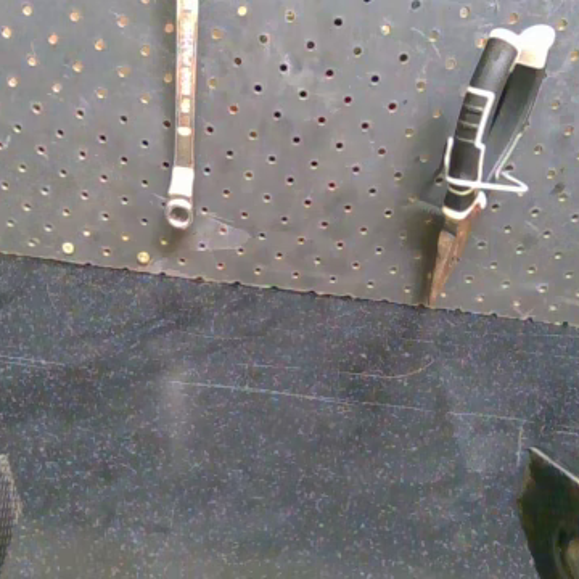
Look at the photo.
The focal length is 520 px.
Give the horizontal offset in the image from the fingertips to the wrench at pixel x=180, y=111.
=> My estimate is 5.7 cm to the left.
